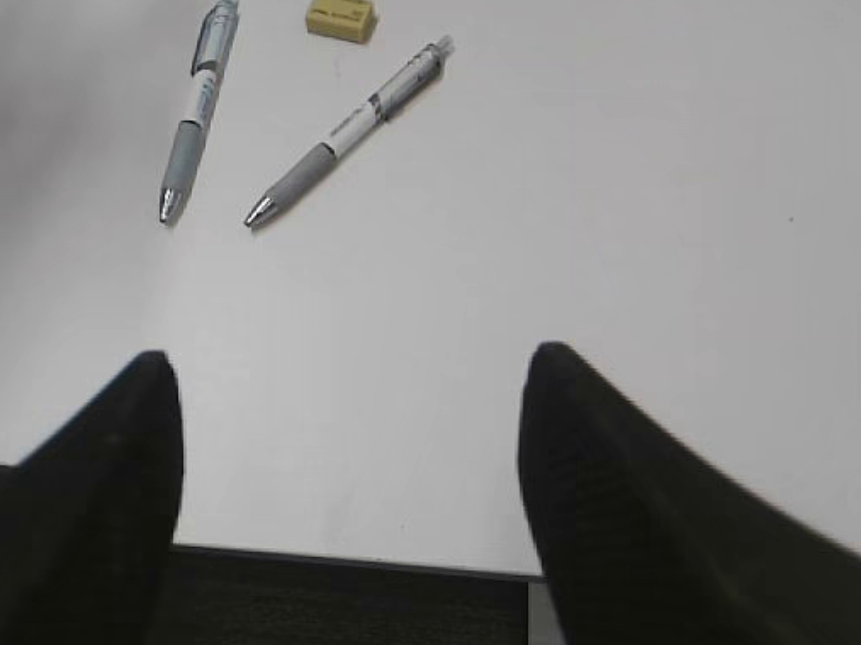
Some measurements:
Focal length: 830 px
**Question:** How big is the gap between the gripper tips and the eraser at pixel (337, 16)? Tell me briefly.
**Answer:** From the end effector fingertips to the eraser at pixel (337, 16) it is 343 millimetres.

